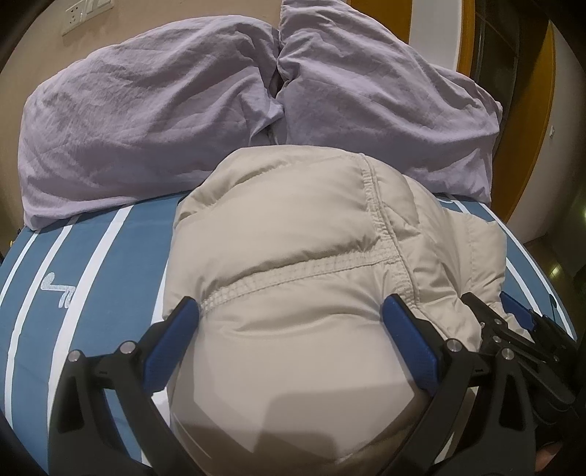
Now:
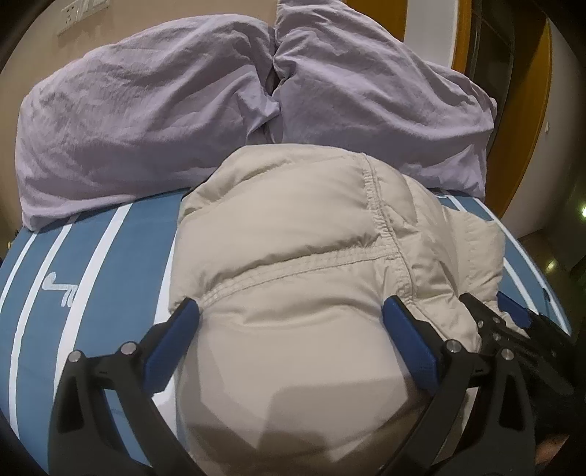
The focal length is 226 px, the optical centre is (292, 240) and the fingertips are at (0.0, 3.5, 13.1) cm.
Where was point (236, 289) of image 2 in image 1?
[231, 297]
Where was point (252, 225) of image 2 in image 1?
[251, 229]
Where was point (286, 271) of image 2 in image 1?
[282, 277]
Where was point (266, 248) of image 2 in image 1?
[262, 254]
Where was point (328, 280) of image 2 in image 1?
[326, 286]
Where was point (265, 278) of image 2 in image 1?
[261, 285]
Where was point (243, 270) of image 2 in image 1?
[238, 277]
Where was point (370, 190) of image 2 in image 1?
[370, 191]
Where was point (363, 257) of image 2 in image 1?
[363, 262]
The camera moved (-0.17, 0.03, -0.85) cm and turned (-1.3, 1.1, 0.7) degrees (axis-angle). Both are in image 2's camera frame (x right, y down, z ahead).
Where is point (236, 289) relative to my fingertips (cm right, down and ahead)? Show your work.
Match in image 1: (231, 297)
Lens distortion: small
Without the rotation = (231, 297) rotated by (1.3, -1.1, -0.7) degrees = (227, 293)
Parallax in x = 227 - 236 = -9 px, too small to triangulate
Depth ≈ 11.6 cm
Right of the camera ≈ -3.0 cm
Down from the camera ≈ 2.6 cm
From the fingertips = (right, down, depth) - fingertips = (-3.0, 2.6, 11.6) - (0.0, 3.5, 13.1) = (-3.0, -0.9, -1.5) cm
Is that point where the fingertips would close? maybe
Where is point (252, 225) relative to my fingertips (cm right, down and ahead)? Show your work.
Match in image 1: (251, 229)
Lens distortion: small
Without the rotation = (251, 229) rotated by (1.3, -1.1, -0.7) degrees = (246, 224)
Parallax in x = 246 - 252 = -6 px, too small to triangulate
Depth ≈ 13.2 cm
Right of the camera = (x - centre x) * depth / focal length = (252 - 292) * 13.2 / 226 = -2.3 cm
Down from the camera = (y - centre y) * depth / focal length = (225 - 240) * 13.2 / 226 = -0.9 cm
From the fingertips = (right, down, depth) - fingertips = (-2.3, -0.9, 13.2) - (0.0, 3.5, 13.1) = (-2.3, -4.4, 0.1) cm
Is that point where the fingertips would close? no
